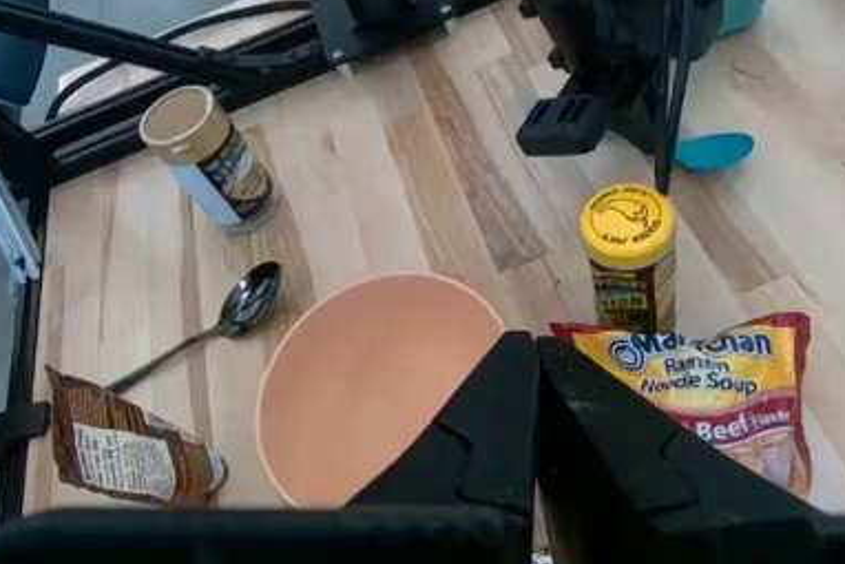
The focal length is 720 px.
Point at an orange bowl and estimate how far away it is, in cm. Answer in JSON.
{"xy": [377, 352], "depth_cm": 45.5}
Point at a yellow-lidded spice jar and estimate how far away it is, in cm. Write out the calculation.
Pixel: (629, 217)
Opposite edges: (589, 257), (673, 257)
Span in pixels = 673 - 589 = 84 px
Physical span ≈ 4.4 cm
Depth = focal length × physical span / span in pixels = 720 × 4.4 / 84 = 37.7 cm
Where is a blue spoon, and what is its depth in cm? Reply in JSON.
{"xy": [706, 153], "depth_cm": 51.5}
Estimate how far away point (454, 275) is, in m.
0.514
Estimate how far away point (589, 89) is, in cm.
44.9
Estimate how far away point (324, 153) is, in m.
0.618
